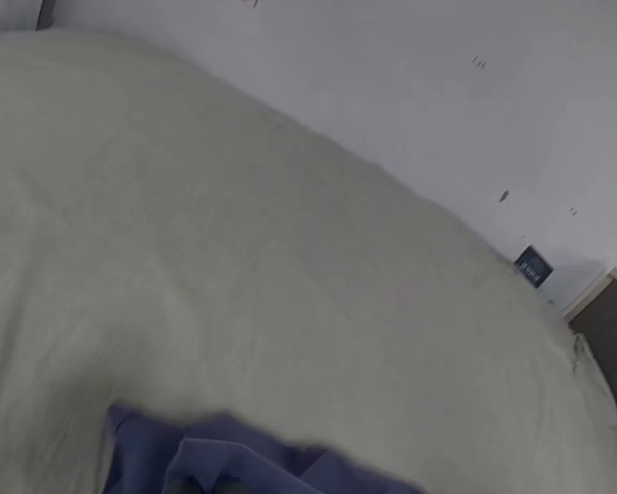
The distance of the surface at 463,489 from the surface at 48,432 is about 35.4 centimeters.
In this image, the depth of the surface at 463,489 is roughly 28.6 centimeters.
The surface at 48,432 appears at a camera distance of 13.3 centimeters.
